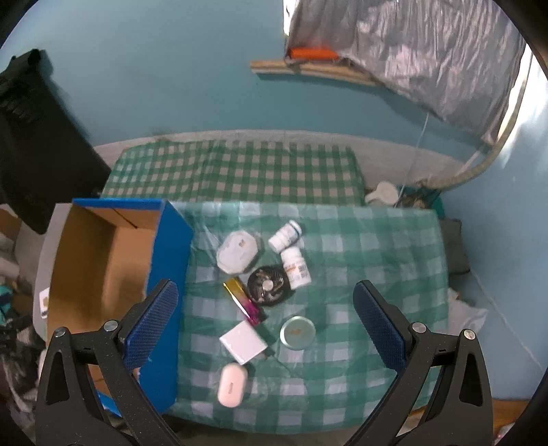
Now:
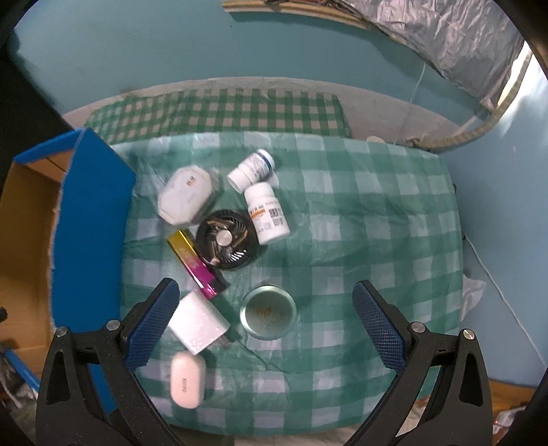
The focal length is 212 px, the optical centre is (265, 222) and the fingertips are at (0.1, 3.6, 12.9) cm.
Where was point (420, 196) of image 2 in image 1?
[412, 248]
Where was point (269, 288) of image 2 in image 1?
[297, 317]
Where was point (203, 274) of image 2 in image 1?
[250, 309]
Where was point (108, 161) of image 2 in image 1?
[178, 224]
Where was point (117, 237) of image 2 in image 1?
[180, 279]
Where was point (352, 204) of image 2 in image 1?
[357, 259]
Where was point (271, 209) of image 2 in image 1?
[300, 266]
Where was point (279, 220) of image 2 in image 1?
[305, 273]
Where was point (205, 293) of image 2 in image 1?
[250, 322]
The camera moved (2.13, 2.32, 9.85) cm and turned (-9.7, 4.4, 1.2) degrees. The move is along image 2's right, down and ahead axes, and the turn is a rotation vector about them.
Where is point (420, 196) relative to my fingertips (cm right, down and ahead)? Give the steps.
Same point in image 1: (412, 248)
Lens distortion: large, but it mostly cancels out here
With the camera's turn undone = (412, 248) rotated by (9.7, -4.4, -1.2) degrees = (389, 209)
Parallax in x = 389 − 420 = -31 px
Pixels from centre = 389 − 265 = 124 px
Depth = (focal length × move right − pixels from centre × move ahead) / parallax = (212 × 2.13 − 124 × 9.85) / (-31) = (451.56 − 1221.4) / (-31) = -769.84 / (-31) = 24.8 cm
Right of the camera ≈ 23.0 cm
Down from the camera ≈ -3.8 cm
Offset = (right, down, depth) − fingertips = (23.0, -3.8, 24.8) − (0.1, 3.6, 12.9) = (22.9, -7.4, 11.9) cm
Between the fingers? no
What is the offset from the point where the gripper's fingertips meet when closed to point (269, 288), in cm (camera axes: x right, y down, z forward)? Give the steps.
Same point in image 1: (297, 317)
Lens distortion: too large to triangulate
Depth ≈ 15.2 cm
Right of the camera ≈ 0.3 cm
Down from the camera ≈ 4.9 cm
Offset = (right, down, depth) − fingertips = (0.3, 4.9, 15.2) − (0.1, 3.6, 12.9) = (0.2, 1.3, 2.3) cm
Between the fingers? no
